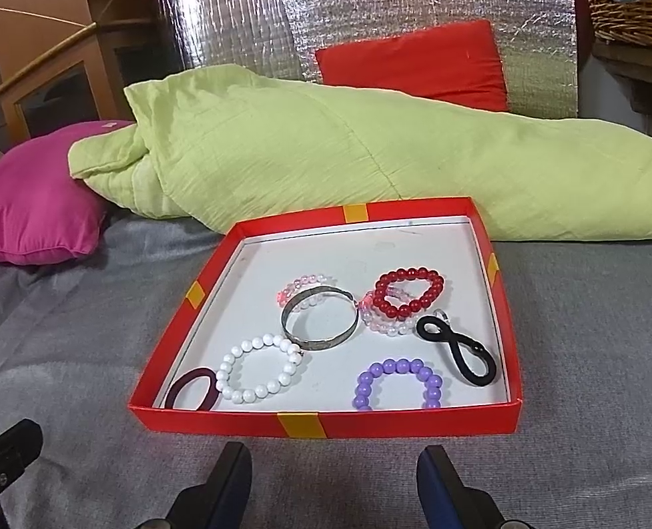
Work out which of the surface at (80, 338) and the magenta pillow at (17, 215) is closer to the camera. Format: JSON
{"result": "surface at (80, 338)"}

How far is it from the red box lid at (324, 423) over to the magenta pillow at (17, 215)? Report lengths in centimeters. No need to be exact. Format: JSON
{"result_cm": 58}

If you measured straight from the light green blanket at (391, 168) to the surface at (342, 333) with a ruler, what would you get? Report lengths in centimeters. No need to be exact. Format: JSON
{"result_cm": 20}

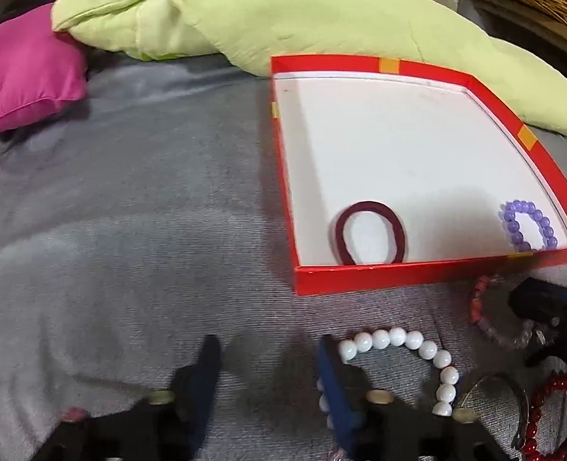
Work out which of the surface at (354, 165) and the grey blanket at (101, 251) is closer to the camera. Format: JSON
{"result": "grey blanket at (101, 251)"}

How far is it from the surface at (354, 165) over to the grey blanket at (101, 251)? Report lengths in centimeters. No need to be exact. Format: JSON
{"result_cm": 19}

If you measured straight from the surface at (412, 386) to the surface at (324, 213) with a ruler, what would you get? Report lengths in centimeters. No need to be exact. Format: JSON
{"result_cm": 11}

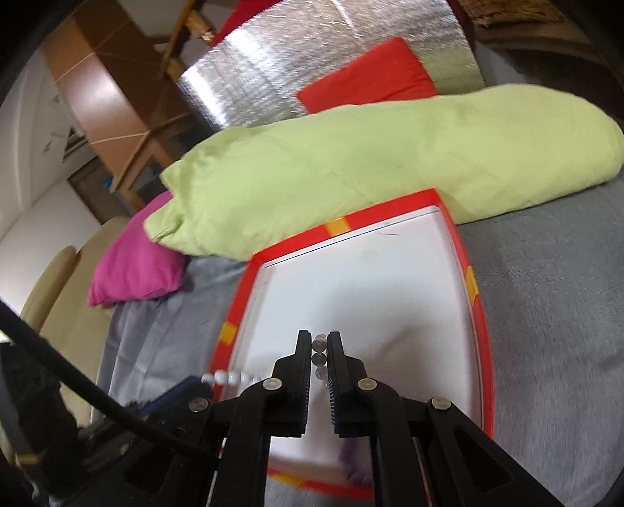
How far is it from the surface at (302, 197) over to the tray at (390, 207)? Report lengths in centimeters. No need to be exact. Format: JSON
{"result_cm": 10}

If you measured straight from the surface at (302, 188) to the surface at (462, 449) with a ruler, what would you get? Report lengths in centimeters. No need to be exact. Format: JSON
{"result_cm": 28}

